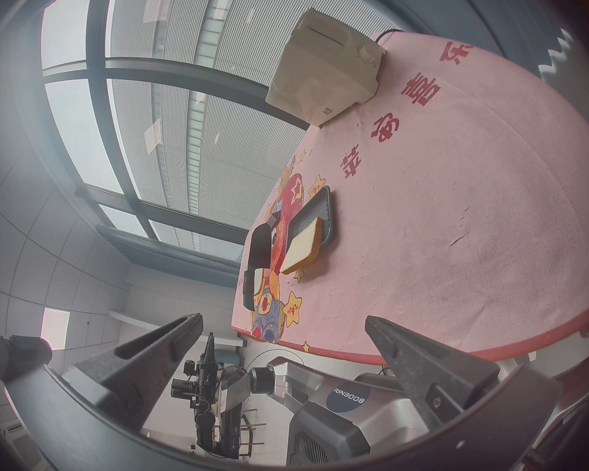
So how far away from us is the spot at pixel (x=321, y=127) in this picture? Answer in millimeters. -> Around 402 mm
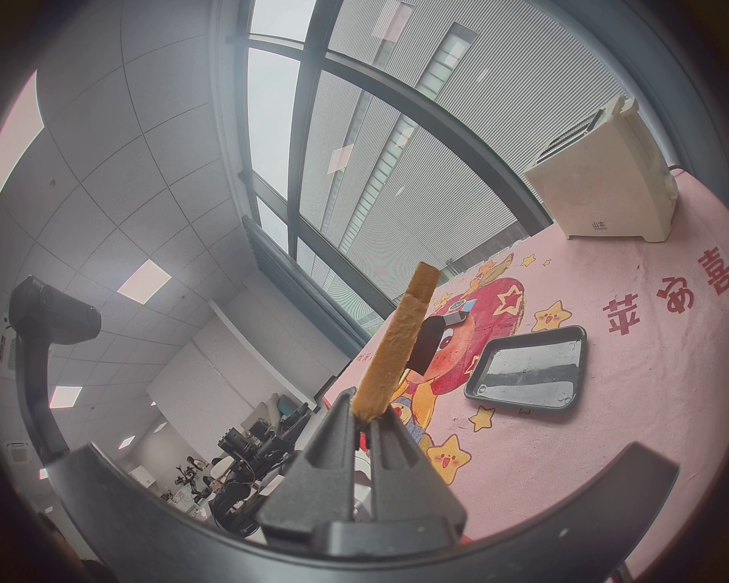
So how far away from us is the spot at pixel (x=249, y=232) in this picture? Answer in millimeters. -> Around 2561 mm
